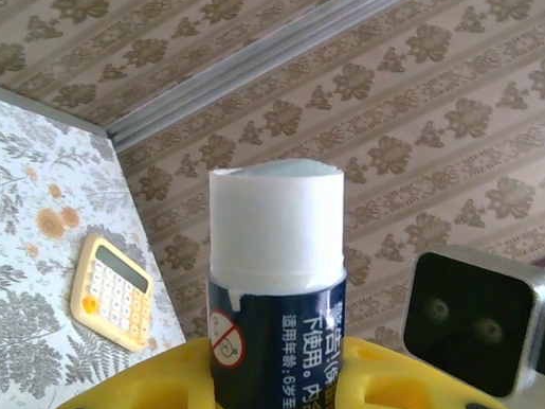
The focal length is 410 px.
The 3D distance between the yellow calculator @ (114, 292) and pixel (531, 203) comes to 622 millimeters.
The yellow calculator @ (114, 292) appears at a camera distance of 522 millimeters.
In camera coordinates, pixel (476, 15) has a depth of 671 millimeters.
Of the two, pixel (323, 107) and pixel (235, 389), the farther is pixel (323, 107).
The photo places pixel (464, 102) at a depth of 667 millimeters.
